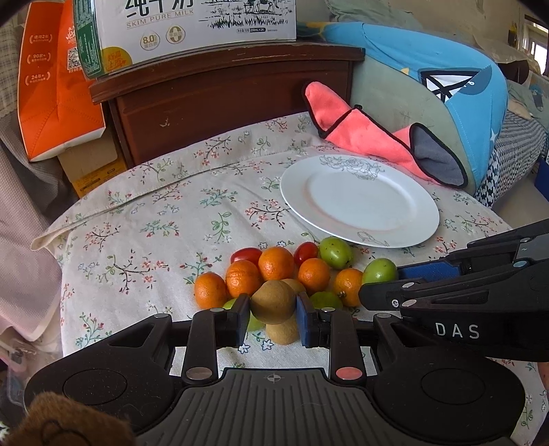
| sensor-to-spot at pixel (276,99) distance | 0.40 metres. |
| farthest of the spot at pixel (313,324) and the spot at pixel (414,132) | The spot at pixel (414,132). |
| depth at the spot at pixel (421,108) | 0.36 metres. |
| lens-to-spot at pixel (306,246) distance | 0.24 metres. |
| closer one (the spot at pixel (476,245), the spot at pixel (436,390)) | The spot at pixel (436,390). |
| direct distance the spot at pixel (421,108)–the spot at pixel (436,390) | 0.46 metres. |
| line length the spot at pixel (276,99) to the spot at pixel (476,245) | 0.39 metres. |
